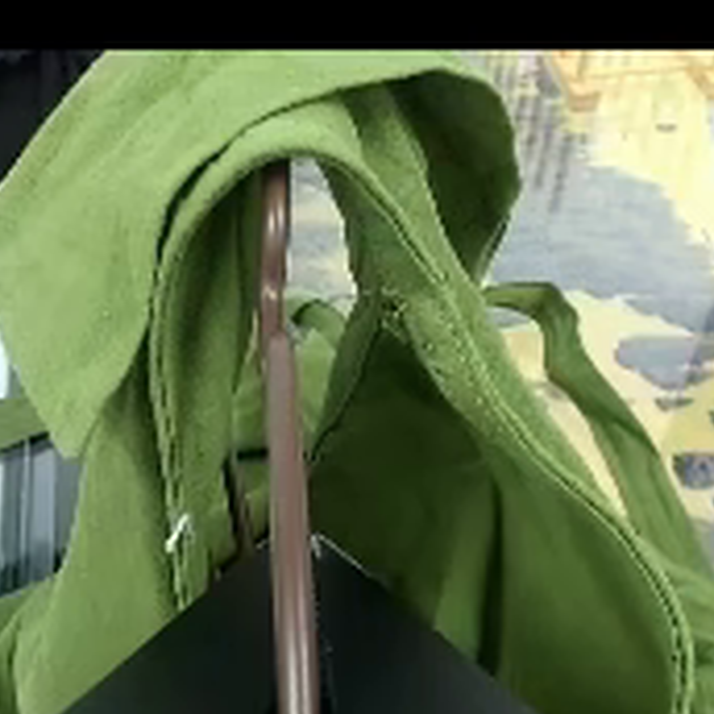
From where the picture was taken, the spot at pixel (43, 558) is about 18.0 in away.
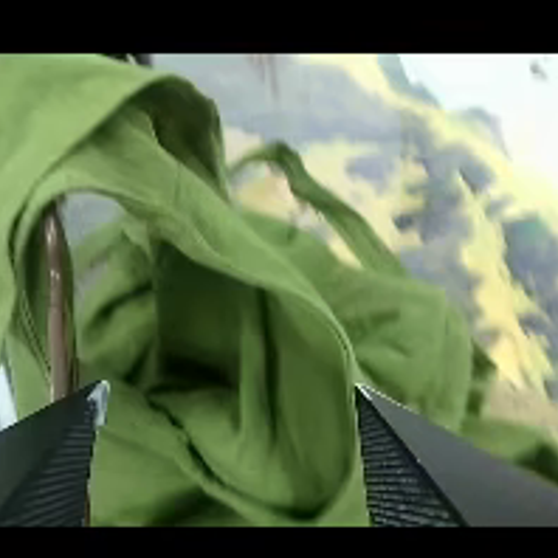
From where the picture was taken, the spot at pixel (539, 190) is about 22.8 in away.
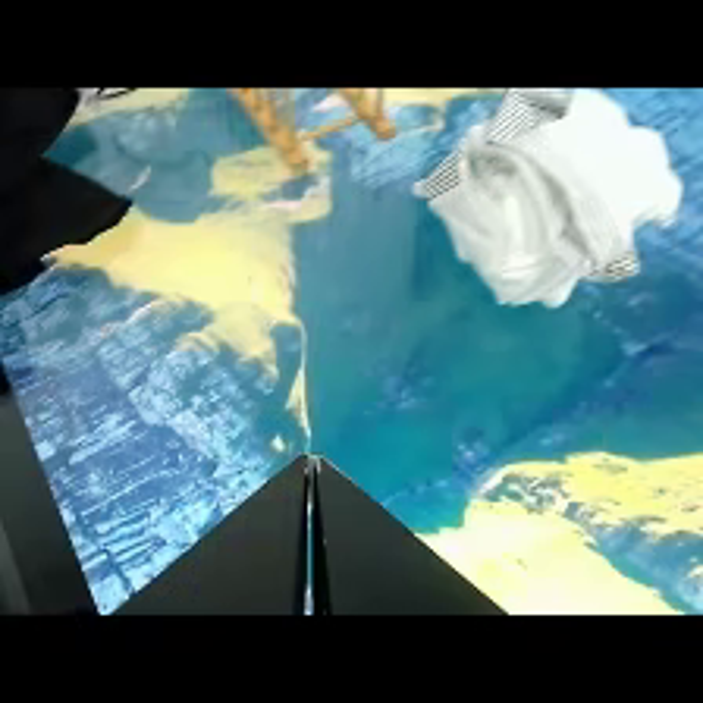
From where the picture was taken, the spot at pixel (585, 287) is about 24.6 in away.
